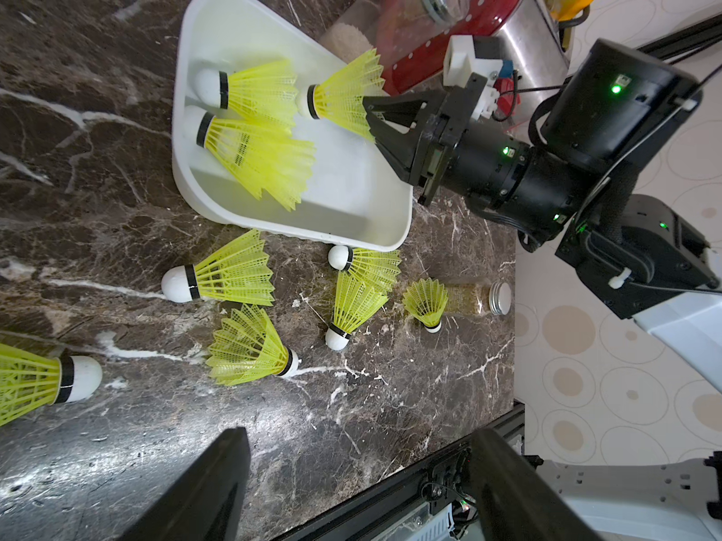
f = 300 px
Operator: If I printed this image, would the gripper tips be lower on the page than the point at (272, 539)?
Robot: No.
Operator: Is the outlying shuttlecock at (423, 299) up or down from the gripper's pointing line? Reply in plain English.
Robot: To aim directly at the outlying shuttlecock at (423, 299), the end effector must shift, in its own frame, down.
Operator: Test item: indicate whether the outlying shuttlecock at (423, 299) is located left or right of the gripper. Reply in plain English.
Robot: The outlying shuttlecock at (423, 299) is positioned to the gripper's right.
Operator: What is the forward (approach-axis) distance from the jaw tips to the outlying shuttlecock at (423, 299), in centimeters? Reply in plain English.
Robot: The fingertips would come level with the outlying shuttlecock at (423, 299) after a forward move of 30.9 cm.
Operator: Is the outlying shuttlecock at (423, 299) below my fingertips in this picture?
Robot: No.
